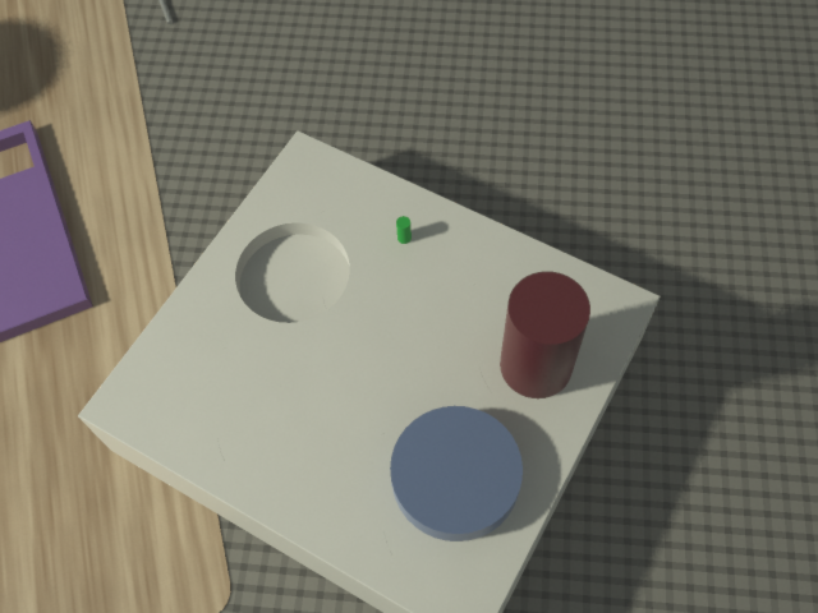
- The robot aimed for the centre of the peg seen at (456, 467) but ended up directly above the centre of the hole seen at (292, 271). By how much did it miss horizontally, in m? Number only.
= 0.120
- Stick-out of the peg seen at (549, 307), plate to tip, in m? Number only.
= 0.054
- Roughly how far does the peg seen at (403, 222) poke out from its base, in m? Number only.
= 0.014
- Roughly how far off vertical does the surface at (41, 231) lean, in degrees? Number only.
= 90
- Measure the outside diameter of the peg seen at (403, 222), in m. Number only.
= 0.006
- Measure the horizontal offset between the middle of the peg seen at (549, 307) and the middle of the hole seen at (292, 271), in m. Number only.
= 0.117
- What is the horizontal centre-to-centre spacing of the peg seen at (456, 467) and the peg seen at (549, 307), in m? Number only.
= 0.060
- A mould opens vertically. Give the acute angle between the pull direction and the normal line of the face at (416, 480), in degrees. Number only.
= 0
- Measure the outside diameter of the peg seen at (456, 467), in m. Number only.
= 0.052
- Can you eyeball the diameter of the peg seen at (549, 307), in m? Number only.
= 0.031
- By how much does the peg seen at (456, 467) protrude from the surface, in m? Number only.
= 0.012
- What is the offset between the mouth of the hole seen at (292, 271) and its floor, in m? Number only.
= 0.010
